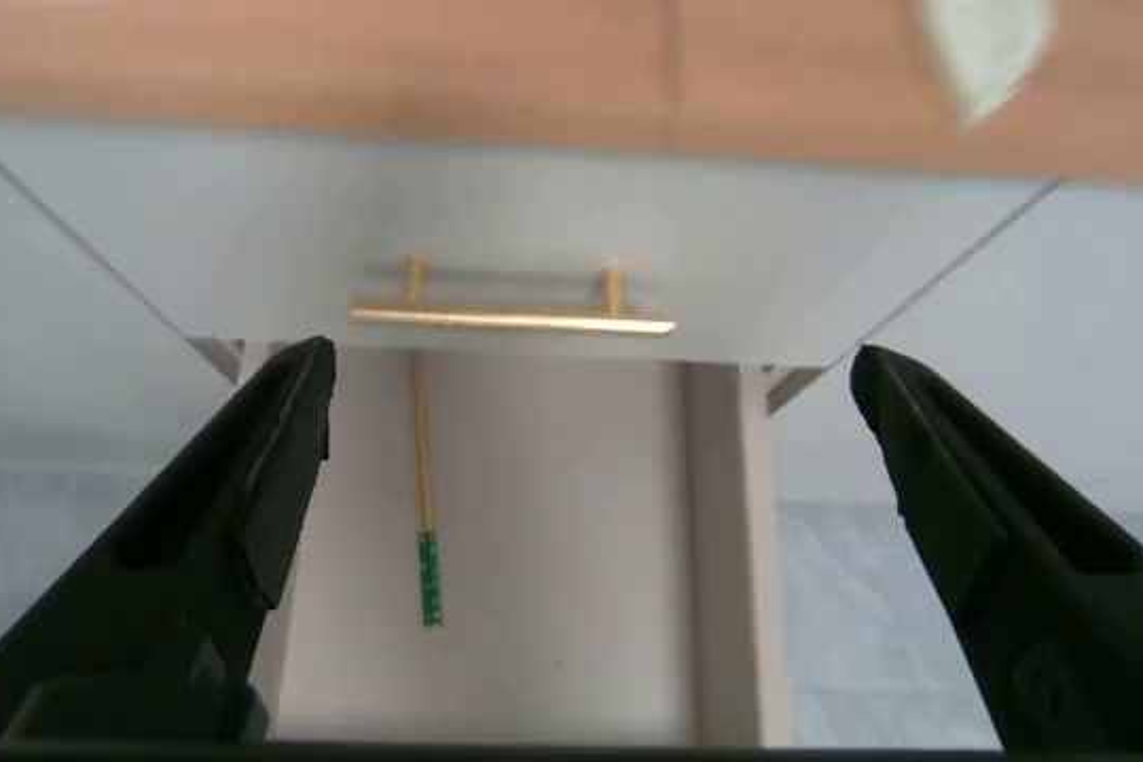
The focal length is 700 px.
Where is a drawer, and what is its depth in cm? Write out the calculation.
Location: (261, 225)
Edge pixels: (69, 225), (936, 274)
Apparent size = sqrt((936 - 69)^2 + (274 - 225)^2) = 868 px
Actual size ≈ 38.4 cm
Distance = focal length * actual size / apparent size = 700 * 38.4 / 868 = 31.0 cm
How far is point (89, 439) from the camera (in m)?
0.652
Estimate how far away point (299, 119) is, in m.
0.211
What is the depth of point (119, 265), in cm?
31.7
